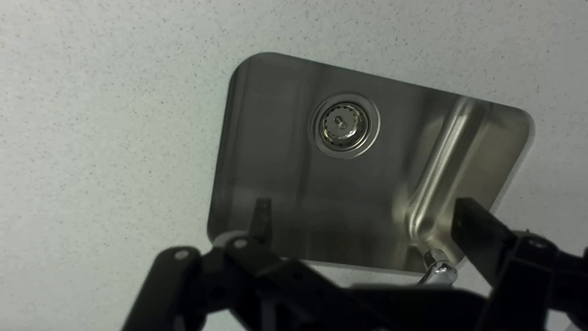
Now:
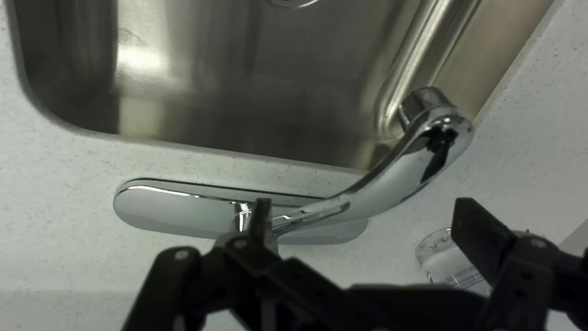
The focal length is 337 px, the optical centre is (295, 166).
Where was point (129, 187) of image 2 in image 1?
hidden
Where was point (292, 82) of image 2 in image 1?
[343, 203]
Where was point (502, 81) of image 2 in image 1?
[487, 211]
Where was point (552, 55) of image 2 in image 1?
[516, 197]
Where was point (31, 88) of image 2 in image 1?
[206, 230]
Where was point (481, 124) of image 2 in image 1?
hidden
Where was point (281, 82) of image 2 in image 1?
[336, 204]
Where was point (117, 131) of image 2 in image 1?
hidden
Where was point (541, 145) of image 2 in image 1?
hidden
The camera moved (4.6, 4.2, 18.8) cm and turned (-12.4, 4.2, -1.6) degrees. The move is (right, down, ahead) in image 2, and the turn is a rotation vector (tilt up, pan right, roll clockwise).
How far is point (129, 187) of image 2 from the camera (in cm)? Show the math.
In image 1: hidden, so can't triangulate
Depth by eye: about 29.9 cm
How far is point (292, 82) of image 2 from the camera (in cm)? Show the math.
In image 1: (343, 203)
Lens distortion: small
With the camera's turn undone = (343, 203) rotated by (12.4, -4.2, 1.6) degrees = (318, 131)
Disparity in y = 131 - 82 = 49 px
Pixels from centre = 131 - 166 = -35 px
Depth = (focal length * move down - pixels from centre * move ahead) / disparity = (337 * 4.2 - (-35) * 18.8) / 49 = (1415.4 - (-658)) / 49 = 2073.4 / 49 = 42.3 cm
